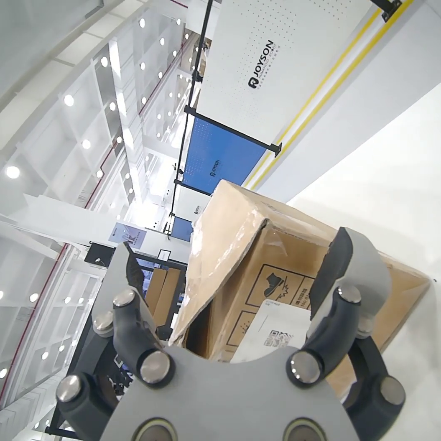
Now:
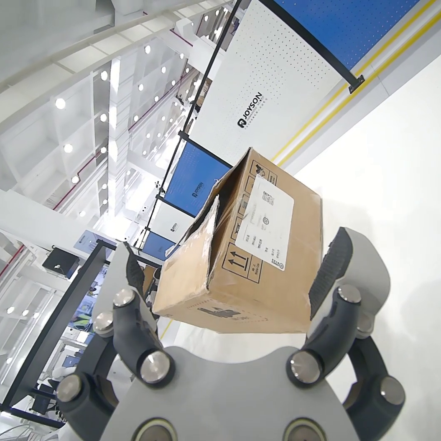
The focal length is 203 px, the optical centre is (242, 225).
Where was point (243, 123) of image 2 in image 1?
[254, 82]
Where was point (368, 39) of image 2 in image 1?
out of view
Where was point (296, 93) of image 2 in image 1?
[315, 32]
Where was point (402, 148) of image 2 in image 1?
out of view
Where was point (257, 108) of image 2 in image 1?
[269, 61]
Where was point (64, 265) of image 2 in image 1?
[104, 258]
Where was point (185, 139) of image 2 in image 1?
[193, 114]
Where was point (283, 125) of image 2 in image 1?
[303, 77]
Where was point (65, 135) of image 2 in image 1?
[81, 131]
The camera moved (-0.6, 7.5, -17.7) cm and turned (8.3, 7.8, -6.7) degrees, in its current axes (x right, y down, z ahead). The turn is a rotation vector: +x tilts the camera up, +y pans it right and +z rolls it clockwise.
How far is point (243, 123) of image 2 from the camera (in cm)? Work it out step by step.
Match in image 1: (254, 82)
Lens distortion: too large to triangulate
Depth ≈ 218.3 cm
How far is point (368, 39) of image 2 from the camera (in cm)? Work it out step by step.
Match in image 1: out of view, so can't triangulate
Depth ≈ 139.4 cm
